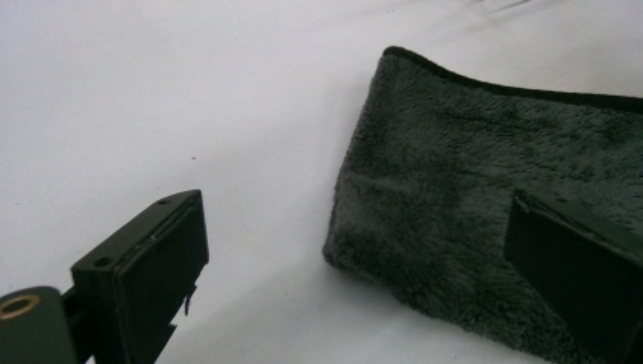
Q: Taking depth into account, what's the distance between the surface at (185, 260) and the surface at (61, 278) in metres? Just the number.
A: 0.087
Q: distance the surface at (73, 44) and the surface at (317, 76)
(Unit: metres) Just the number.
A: 0.165
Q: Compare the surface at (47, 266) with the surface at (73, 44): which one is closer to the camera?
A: surface at (47, 266)
